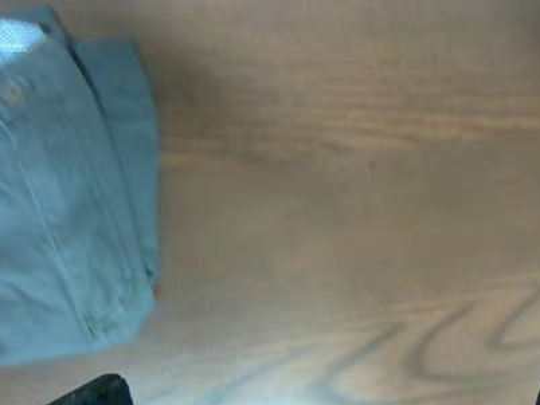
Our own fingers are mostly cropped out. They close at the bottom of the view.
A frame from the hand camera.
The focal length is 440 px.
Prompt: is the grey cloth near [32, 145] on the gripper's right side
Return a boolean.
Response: False

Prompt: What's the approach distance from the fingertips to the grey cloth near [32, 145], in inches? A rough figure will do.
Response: 9 inches.

